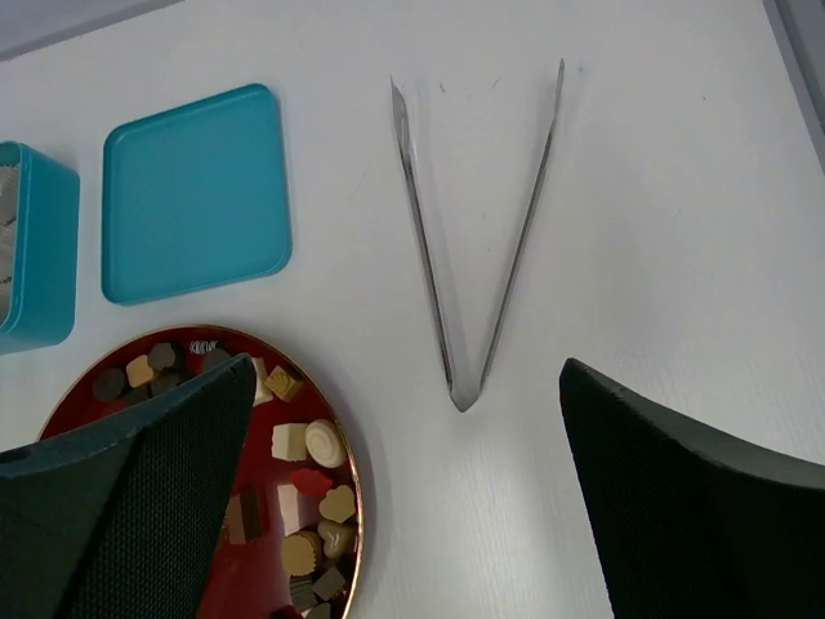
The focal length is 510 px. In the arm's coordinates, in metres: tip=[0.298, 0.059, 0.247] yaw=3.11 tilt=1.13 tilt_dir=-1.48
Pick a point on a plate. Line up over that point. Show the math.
Plate: at (248, 586)
Spot straight below the gripper: (489, 409)
Offset right in the picture ≈ -0.183 m
Offset up in the picture ≈ -0.132 m
Picture right, in the arm's axes = (cos(yaw), sin(yaw)) = (cos(3.11), sin(3.11)) = (-1.000, 0.032)
Picture up, in the arm's axes = (-sin(yaw), cos(yaw)) = (-0.032, -1.000)
Move = offset right * picture right + offset up * picture up = -0.183 * (-1.000, 0.032) + (-0.132) * (-0.032, -1.000) = (0.187, 0.126) m
Goal = tip + move = (0.298, 0.059) + (0.187, 0.126) = (0.485, 0.185) m
Distance to move = sqrt(0.187^2 + 0.126^2) = 0.225 m
Already lined up (within 0.02 m)? 0.225 >= 0.02, so no
